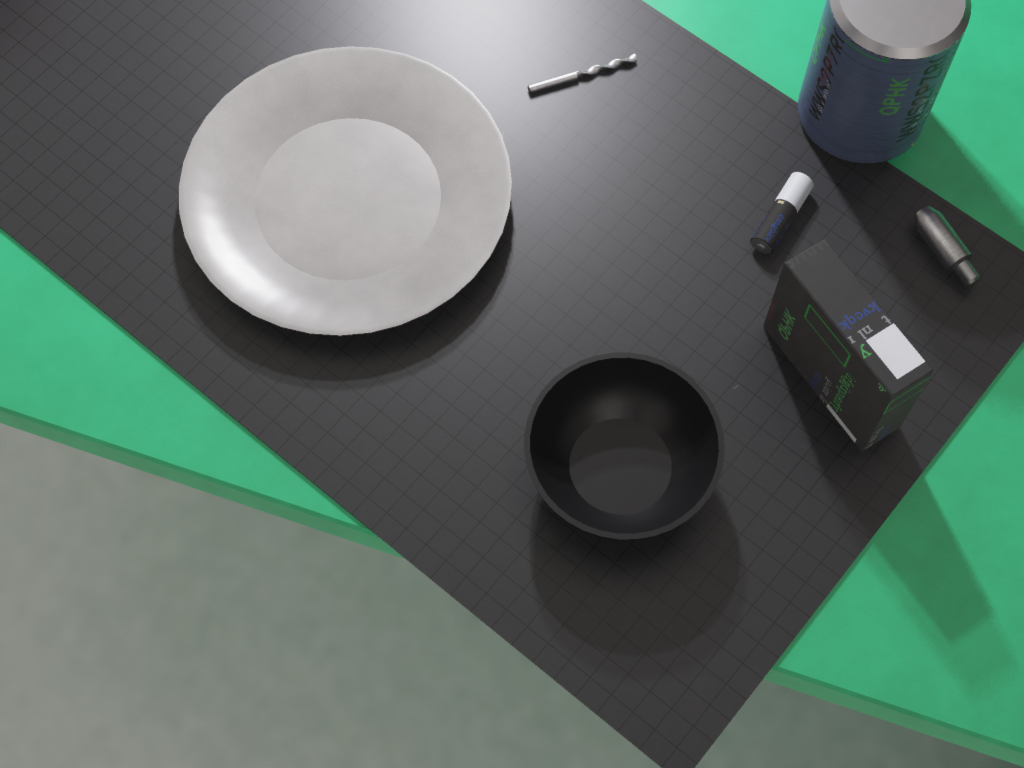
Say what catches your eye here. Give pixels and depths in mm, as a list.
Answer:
- can [878,74]: 814 mm

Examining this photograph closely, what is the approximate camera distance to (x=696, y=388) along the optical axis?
802mm

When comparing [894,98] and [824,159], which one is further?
[824,159]

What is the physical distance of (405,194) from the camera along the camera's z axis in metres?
0.886

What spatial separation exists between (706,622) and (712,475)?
7.5 centimetres

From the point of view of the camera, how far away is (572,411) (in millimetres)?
823

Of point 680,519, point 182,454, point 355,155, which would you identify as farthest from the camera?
point 355,155

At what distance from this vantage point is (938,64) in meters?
0.812

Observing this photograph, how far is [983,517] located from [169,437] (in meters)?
0.433

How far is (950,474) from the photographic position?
823 mm

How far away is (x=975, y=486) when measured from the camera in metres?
0.820

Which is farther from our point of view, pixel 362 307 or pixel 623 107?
pixel 623 107

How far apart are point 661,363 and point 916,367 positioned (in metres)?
0.129

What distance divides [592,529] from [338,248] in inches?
8.89

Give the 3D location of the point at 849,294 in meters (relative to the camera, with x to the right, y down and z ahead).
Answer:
(0.169, -0.045, 0.779)

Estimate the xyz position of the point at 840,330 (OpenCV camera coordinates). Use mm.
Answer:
(163, -27, 771)

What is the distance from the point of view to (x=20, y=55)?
36.62 inches

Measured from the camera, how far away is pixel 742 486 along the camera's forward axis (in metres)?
0.819
